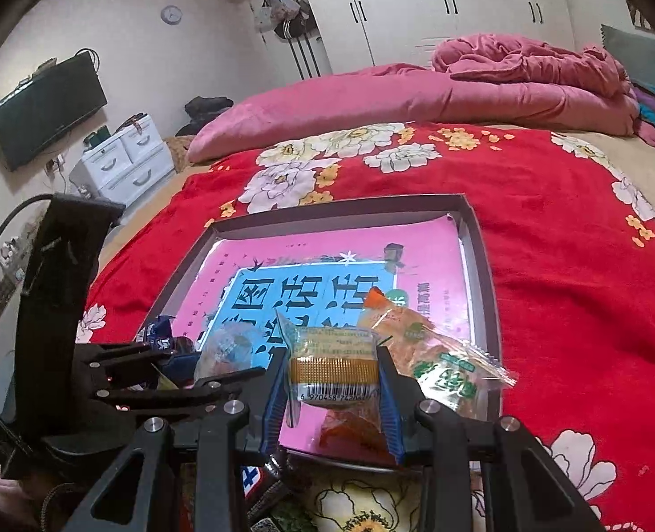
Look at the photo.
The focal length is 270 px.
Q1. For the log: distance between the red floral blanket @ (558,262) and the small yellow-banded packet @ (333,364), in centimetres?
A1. 20.2 cm

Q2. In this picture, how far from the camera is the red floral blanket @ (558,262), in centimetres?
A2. 16.4 cm

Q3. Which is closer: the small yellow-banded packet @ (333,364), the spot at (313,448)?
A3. The small yellow-banded packet @ (333,364)

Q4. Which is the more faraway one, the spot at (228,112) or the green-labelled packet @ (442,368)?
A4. The spot at (228,112)

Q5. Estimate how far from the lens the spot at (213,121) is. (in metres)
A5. 0.787 m

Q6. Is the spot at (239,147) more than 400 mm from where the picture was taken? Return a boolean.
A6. True

